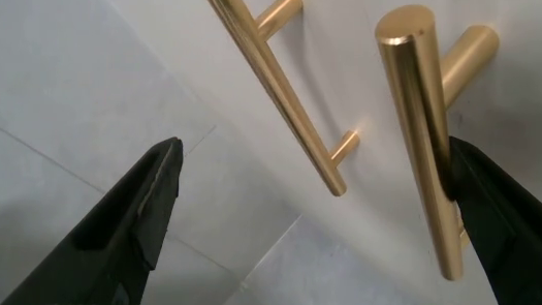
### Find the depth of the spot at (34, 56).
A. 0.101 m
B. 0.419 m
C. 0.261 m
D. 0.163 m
B. 0.419 m

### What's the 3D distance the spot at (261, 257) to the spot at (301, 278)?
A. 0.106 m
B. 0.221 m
A. 0.106 m

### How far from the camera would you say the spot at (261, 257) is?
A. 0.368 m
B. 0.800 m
B. 0.800 m

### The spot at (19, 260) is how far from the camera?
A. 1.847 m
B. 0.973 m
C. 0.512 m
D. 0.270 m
C. 0.512 m

